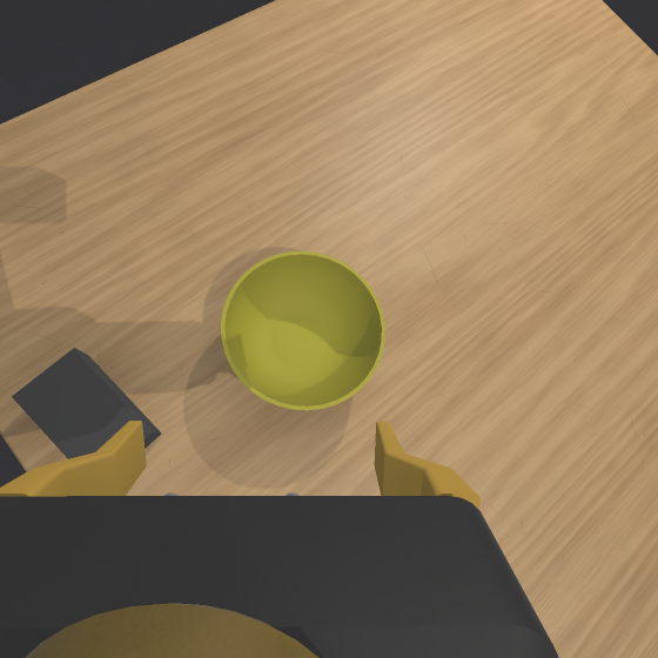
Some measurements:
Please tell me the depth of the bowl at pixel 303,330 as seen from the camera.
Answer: About 15.1 inches
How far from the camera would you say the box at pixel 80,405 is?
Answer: About 12.4 inches
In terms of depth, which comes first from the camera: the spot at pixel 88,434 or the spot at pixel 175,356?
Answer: The spot at pixel 88,434
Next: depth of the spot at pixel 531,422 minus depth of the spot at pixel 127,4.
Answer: About -38.1 inches
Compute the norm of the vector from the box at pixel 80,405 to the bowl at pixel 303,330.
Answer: About 7.0 inches
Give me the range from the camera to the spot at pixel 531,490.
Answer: About 15.1 inches
